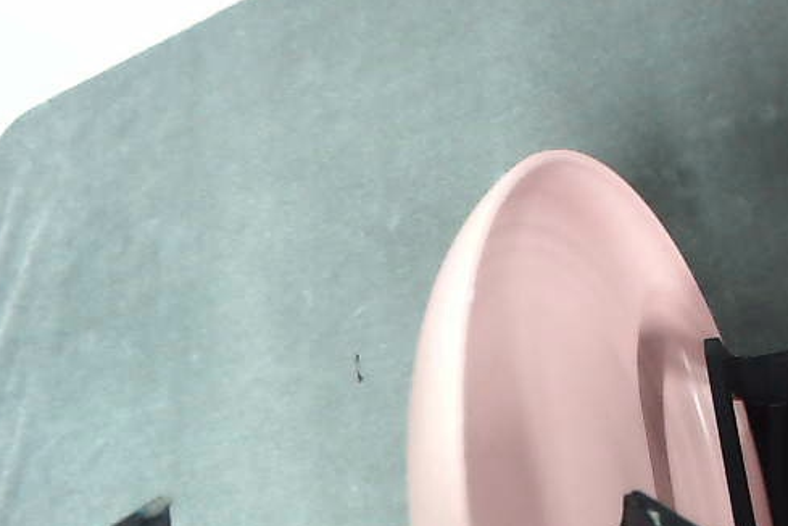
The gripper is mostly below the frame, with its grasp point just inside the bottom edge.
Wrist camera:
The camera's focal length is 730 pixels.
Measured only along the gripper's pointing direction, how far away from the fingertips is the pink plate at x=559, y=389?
About 9.4 centimeters along the axis.
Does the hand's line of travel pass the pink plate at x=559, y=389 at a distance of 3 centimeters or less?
Nope
